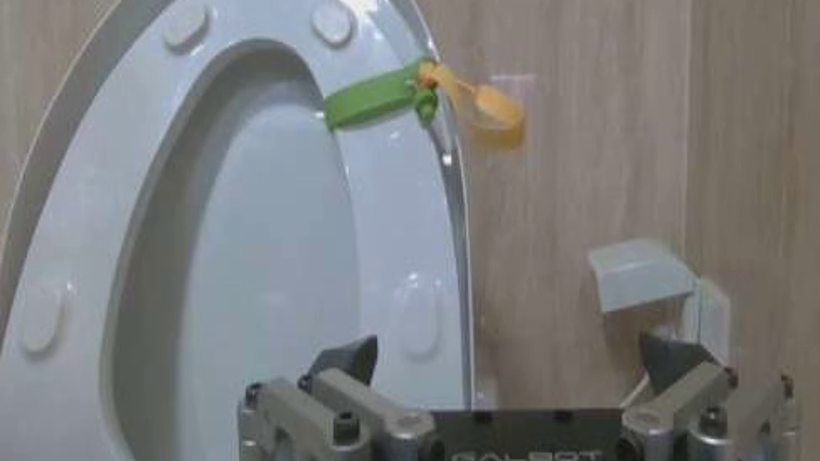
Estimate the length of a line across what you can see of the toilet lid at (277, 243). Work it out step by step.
Real size ≈ 36.5 cm
Edges: (7, 242), (465, 245)
Size in the image = √((465 - 7)² + (245 - 242)²) = 458 px
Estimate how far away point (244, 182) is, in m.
0.50
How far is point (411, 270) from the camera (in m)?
0.42
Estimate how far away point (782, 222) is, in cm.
52.9
